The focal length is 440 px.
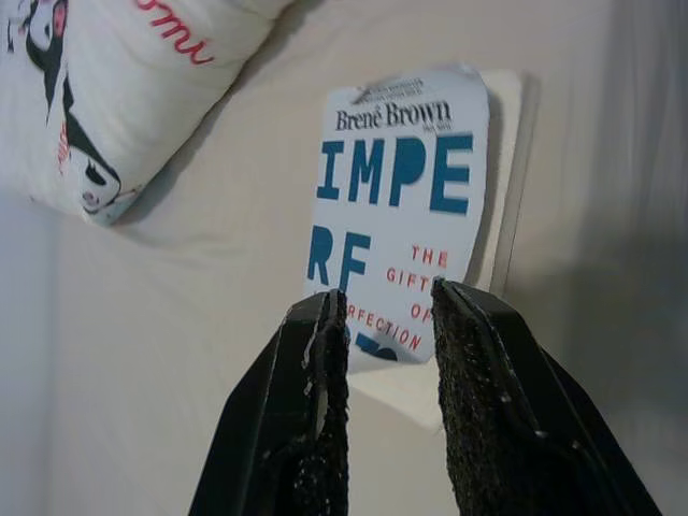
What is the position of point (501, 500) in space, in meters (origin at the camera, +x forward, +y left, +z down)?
(0.064, -0.023, 0.036)

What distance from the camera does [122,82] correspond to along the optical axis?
35.5 cm

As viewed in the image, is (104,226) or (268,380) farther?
(104,226)

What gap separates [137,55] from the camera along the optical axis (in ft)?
1.105

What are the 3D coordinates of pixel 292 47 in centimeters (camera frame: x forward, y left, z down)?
(34.3, 4.3, -16.5)

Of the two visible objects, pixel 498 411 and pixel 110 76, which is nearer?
pixel 498 411

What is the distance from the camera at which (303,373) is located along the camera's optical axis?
0.071m

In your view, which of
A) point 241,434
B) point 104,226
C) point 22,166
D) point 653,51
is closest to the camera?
point 241,434

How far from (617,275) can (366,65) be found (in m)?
0.201

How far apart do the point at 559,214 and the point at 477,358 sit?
0.534ft

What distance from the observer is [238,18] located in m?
0.311

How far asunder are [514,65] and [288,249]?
0.202 meters

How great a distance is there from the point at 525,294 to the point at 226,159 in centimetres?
29.4

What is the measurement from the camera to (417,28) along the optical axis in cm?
26.8

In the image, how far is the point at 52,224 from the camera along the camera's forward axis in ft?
2.713

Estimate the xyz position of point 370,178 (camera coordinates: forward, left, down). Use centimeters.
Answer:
(27.6, -1.4, -5.0)

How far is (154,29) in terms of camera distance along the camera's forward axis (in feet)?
1.046

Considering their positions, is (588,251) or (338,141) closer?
(588,251)

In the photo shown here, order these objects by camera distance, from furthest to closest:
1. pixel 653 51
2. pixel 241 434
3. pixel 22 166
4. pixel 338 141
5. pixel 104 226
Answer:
pixel 22 166
pixel 104 226
pixel 338 141
pixel 653 51
pixel 241 434

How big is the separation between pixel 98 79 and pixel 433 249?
1.043ft

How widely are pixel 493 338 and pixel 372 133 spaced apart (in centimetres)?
22.0

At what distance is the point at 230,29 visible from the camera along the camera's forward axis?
12.54 inches

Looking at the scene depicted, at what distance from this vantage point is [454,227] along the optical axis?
0.224 meters
